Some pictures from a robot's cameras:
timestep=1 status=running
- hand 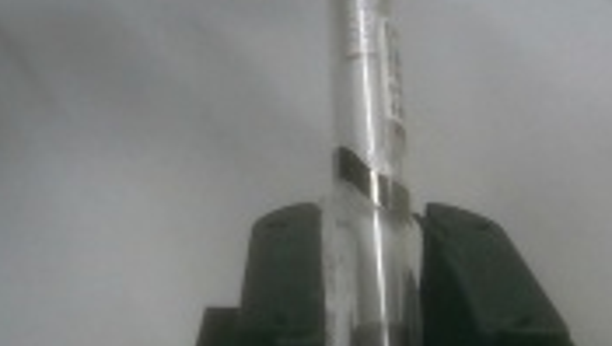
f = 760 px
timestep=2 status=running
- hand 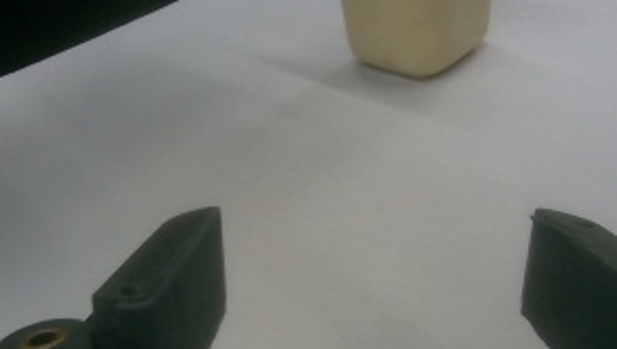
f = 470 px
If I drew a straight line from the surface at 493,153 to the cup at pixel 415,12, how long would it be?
Roughly 10.3 centimetres

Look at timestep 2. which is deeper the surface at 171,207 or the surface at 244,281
The surface at 171,207

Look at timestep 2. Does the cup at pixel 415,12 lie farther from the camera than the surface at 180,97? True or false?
False

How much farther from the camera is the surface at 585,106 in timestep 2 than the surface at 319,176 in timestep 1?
7.6 centimetres

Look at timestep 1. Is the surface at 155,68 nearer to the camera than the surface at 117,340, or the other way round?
The surface at 117,340

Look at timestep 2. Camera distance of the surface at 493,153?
Roughly 25.2 centimetres

